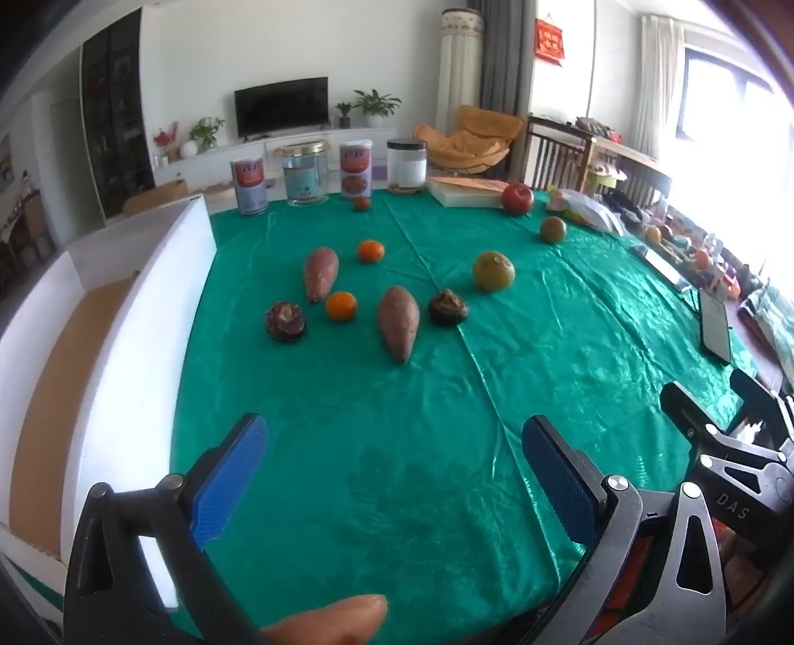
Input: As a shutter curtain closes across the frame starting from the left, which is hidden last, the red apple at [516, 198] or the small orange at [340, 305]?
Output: The red apple.
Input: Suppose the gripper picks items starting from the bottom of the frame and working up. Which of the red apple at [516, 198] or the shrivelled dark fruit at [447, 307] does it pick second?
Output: The red apple.
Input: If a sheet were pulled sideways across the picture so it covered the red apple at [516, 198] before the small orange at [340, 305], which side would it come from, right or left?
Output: Right.
